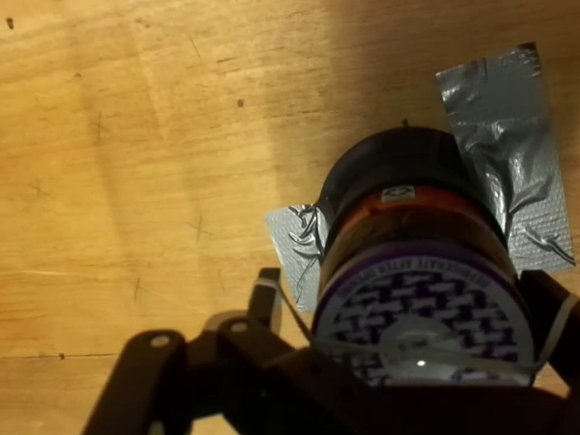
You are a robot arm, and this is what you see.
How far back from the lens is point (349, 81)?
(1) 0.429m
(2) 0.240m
2
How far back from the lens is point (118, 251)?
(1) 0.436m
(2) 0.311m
2
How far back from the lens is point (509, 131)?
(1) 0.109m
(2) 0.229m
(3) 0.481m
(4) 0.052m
2
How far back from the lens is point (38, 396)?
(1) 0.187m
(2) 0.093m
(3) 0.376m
3
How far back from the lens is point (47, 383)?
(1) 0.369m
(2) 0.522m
1
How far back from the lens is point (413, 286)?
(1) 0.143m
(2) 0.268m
1
